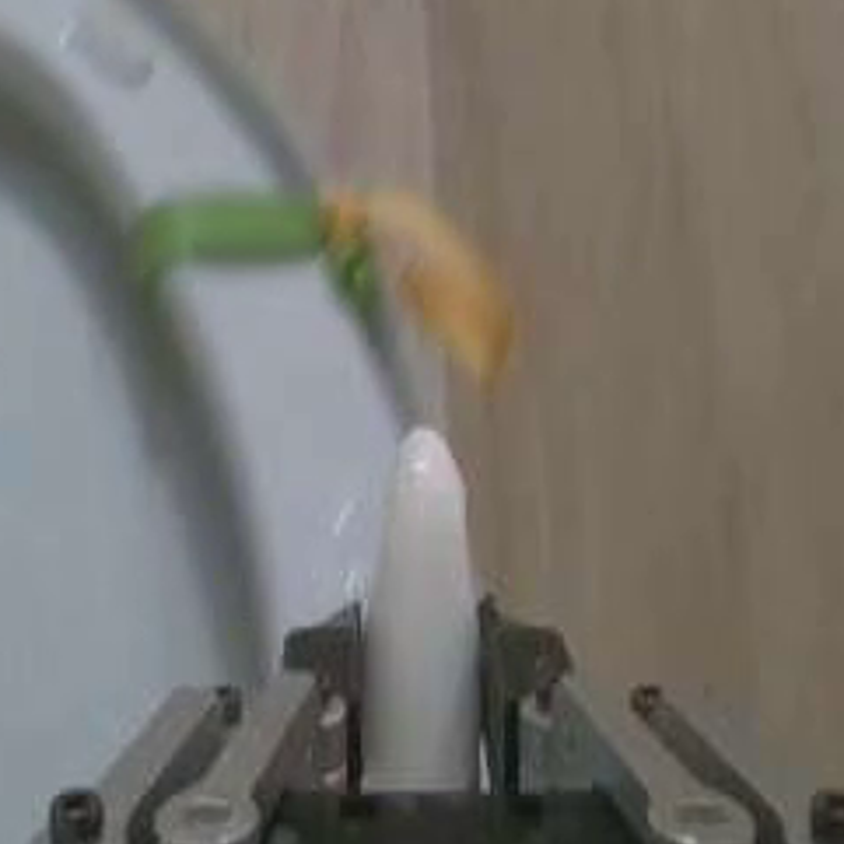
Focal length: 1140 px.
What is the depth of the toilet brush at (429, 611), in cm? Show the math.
Physical span ≈ 1.8 cm
Edges: (369, 610), (474, 613)
Span in pixels = √((474 - 369)² + (613 - 610)²) = 105 px
Distance = focal length × physical span / span in pixels = 1140 × 1.8 / 105 = 19.5 cm
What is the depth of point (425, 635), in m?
0.190
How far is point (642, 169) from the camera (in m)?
0.821
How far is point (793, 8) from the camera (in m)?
0.728
